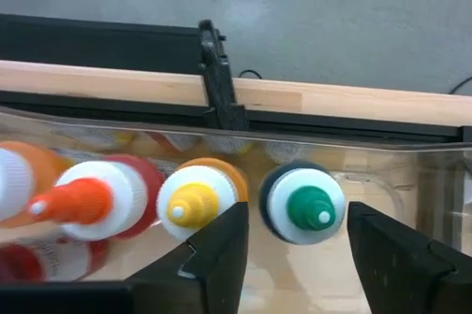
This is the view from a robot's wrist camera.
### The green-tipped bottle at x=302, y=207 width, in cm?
1.5 cm.

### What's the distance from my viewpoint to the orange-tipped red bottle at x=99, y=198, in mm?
95 mm.

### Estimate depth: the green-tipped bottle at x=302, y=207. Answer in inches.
3.8 in.

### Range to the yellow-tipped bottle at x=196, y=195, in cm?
9.5 cm.

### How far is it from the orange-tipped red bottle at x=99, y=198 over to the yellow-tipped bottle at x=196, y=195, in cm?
3.0 cm.

